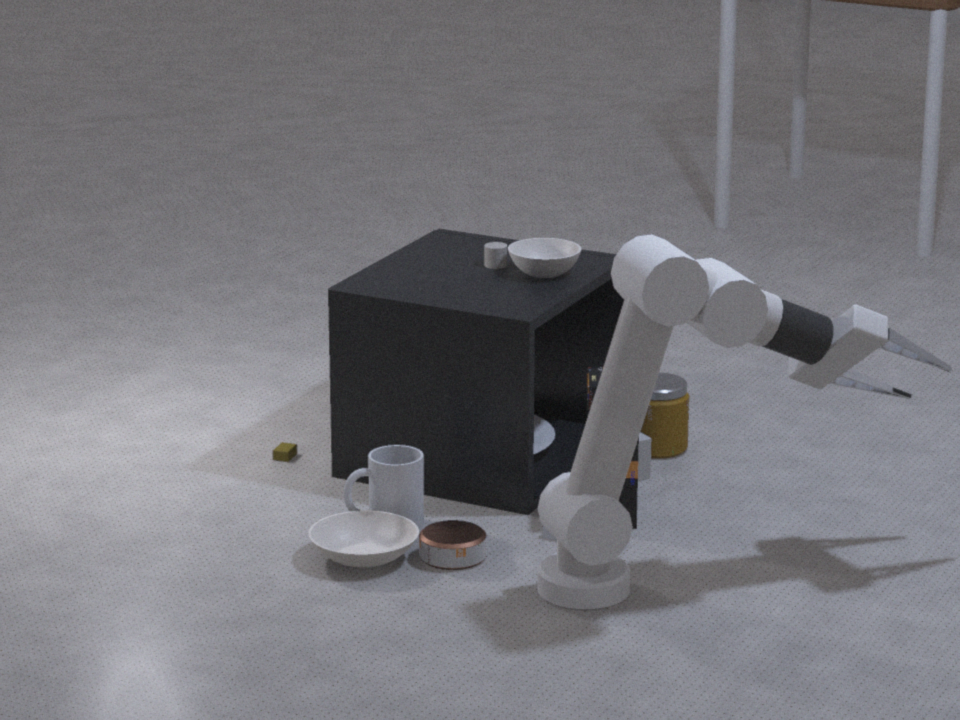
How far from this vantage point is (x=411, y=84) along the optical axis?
18.573ft

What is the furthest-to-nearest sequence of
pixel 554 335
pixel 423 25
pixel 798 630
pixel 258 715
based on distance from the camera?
pixel 423 25 → pixel 554 335 → pixel 798 630 → pixel 258 715

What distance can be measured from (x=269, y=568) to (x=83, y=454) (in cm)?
48.3

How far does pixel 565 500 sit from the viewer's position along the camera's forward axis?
3.073 metres

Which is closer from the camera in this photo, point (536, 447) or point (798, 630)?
point (798, 630)

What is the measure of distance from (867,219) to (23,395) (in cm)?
166.2

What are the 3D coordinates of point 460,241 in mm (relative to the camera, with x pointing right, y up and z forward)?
(-27, 167, 3608)

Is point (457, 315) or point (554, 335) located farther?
point (554, 335)

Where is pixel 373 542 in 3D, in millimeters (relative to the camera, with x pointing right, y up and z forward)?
(-136, -233, 3268)

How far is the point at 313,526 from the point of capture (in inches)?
127.59

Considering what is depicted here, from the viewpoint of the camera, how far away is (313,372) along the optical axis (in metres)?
3.886

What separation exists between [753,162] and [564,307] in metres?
1.754

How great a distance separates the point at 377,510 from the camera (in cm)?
329.8

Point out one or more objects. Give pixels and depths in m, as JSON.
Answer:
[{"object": "bowl", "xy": [544, 256], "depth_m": 3.498}, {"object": "can", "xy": [452, 545], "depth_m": 3.186}]

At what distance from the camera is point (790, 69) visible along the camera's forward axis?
5.800 metres

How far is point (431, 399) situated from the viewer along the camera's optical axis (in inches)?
132.94

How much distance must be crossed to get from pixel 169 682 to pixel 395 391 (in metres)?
0.637

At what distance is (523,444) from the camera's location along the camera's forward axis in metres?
3.333
